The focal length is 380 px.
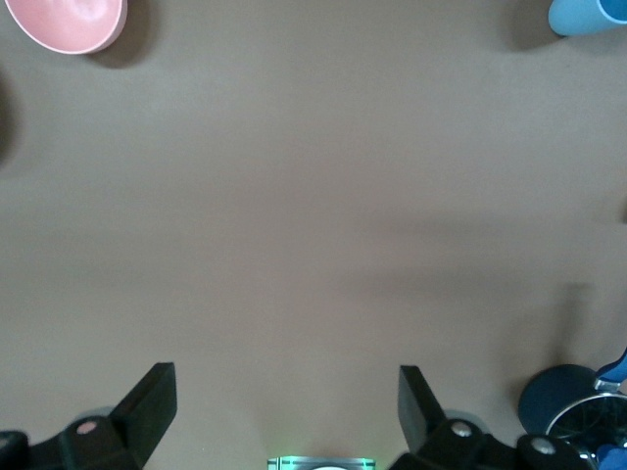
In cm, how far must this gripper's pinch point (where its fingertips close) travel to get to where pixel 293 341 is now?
46.6

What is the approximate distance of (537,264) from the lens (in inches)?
23.04

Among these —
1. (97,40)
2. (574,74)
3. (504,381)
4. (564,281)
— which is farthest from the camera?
(504,381)

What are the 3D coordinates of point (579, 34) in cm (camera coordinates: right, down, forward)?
(33.3, -25.5, 47.5)

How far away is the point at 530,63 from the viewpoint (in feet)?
1.67

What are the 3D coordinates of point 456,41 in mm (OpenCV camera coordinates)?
(186, -260, 501)

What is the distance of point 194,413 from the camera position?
65.1cm

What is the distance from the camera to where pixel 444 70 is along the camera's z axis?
0.51 metres

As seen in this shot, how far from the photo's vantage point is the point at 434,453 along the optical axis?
94mm

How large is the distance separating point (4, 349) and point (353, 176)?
62.7cm

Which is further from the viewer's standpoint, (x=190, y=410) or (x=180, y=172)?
(x=190, y=410)

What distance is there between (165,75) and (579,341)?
75.8cm

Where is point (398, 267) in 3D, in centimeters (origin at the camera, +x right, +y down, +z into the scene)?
(12.6, 4.8, 58.3)

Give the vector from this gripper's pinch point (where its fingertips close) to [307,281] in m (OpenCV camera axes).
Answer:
(-0.003, 0.010, 0.423)

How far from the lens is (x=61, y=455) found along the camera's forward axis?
0.317ft

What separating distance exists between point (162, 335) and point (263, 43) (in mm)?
465

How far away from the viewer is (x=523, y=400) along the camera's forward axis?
2.082 ft

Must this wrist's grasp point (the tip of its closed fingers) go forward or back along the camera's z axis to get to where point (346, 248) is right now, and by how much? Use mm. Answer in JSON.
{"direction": "forward", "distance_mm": 410}

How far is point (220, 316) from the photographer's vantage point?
60.2 centimetres

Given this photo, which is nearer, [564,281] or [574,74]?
[574,74]

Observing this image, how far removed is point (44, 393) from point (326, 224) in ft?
1.83

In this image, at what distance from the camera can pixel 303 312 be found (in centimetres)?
60.1

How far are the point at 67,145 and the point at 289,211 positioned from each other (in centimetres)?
32.6

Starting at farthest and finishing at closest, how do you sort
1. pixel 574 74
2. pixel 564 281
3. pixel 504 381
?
pixel 504 381
pixel 564 281
pixel 574 74

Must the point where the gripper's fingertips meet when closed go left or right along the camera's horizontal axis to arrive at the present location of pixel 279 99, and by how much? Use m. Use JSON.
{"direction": "left", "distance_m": 0.039}

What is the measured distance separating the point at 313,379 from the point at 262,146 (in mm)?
388

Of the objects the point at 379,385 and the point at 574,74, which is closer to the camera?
the point at 574,74
